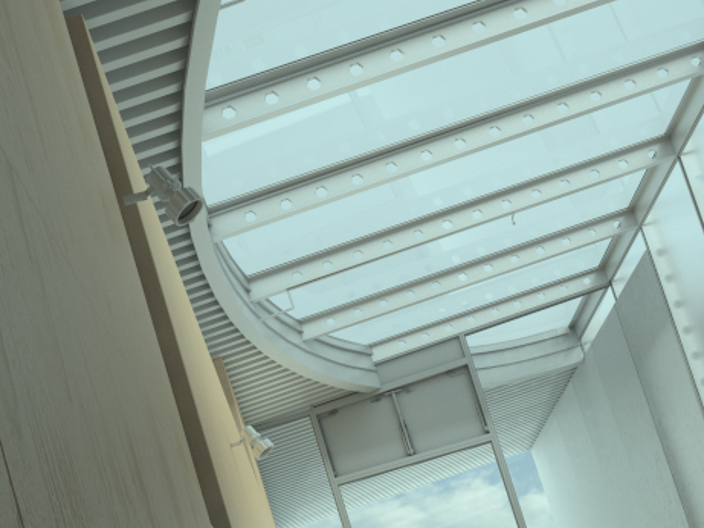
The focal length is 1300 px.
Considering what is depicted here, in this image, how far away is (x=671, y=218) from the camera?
1353cm

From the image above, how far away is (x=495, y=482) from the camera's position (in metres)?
15.2

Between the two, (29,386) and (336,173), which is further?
(336,173)

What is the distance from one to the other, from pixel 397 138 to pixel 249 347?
295cm

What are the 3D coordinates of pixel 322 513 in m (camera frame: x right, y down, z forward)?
(-0.36, 2.88, 15.08)

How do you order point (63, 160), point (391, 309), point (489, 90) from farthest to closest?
point (391, 309)
point (489, 90)
point (63, 160)

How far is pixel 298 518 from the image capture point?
15.1 metres

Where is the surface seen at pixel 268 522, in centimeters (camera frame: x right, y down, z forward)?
(-72, 215, 1084)

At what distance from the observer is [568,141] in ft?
40.3

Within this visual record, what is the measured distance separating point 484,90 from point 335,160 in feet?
4.24

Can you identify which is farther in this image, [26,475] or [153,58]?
[153,58]

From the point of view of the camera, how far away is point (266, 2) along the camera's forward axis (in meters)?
8.55

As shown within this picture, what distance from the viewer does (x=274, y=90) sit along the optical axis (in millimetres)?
9359

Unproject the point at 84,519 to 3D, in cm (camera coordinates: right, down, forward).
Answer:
(-27, 25, 130)

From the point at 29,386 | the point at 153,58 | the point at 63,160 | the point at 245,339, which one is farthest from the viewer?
the point at 245,339

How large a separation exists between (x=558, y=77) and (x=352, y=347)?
5256mm

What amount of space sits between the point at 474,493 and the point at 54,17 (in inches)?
488

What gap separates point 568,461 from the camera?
15287 mm

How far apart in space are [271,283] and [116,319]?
1009cm

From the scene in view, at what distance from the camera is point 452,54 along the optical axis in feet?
31.1

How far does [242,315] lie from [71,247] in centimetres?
968

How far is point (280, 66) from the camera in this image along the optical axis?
30.4 feet
